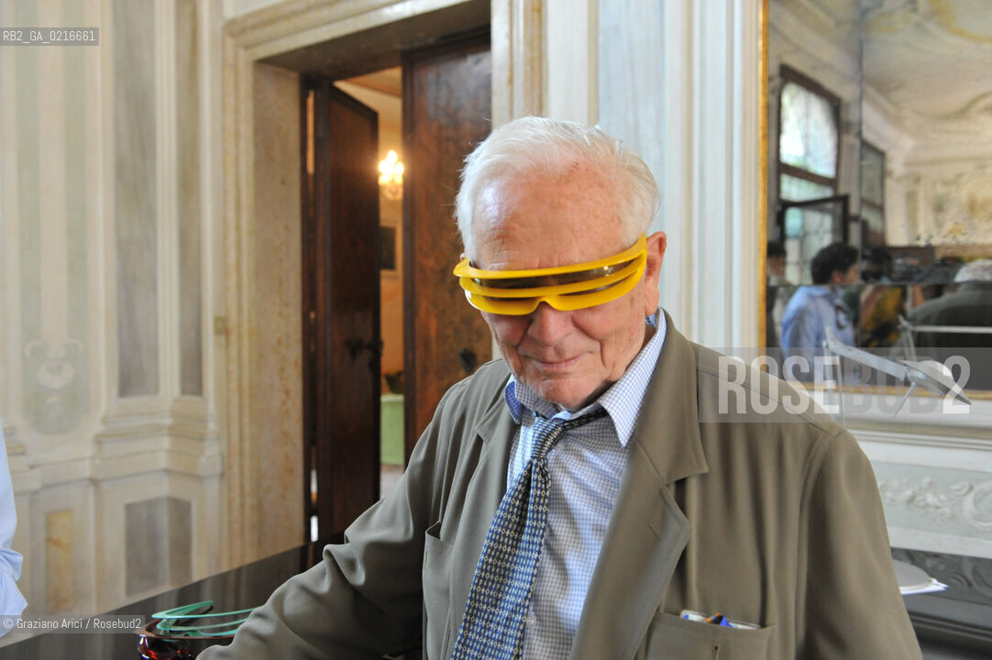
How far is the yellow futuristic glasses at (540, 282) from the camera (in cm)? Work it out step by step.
Edges: (459, 285), (646, 262)
Real span ≈ 16.8 cm
Span in pixels = √((646 - 459)² + (285 - 262)²) = 188 px
Focal length ≈ 880 px
Distance from the camera = focal length × real span / span in pixels = 880 × 16.8 / 188 = 78.6 cm
